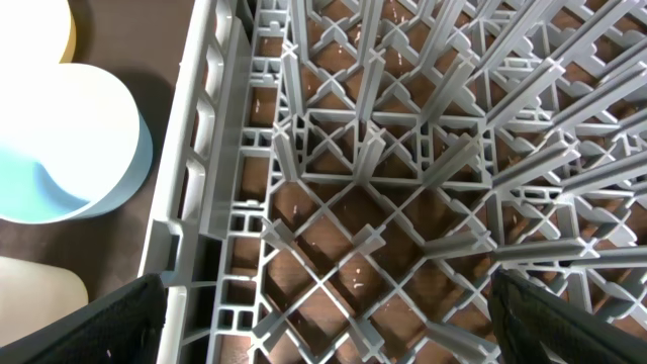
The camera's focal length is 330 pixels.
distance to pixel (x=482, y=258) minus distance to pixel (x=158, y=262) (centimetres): 8.4
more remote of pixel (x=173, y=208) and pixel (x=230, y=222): pixel (x=230, y=222)
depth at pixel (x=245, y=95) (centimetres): 26.0
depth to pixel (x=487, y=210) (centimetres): 24.4
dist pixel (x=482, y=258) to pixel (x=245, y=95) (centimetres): 22.1
